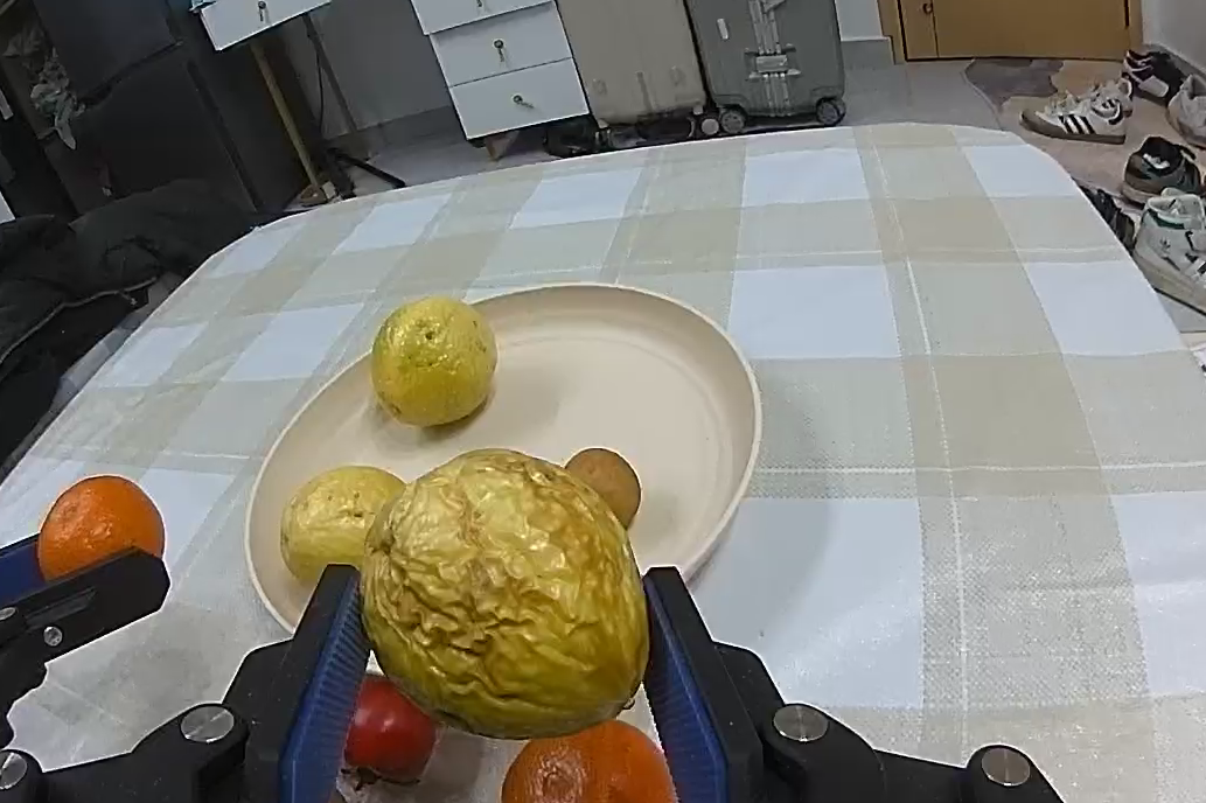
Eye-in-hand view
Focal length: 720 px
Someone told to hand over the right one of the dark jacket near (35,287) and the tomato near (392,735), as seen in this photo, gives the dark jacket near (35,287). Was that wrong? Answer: Yes
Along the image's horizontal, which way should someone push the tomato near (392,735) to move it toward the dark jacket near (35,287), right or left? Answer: Left
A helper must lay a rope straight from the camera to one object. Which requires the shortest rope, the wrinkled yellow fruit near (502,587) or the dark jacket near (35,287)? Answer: The wrinkled yellow fruit
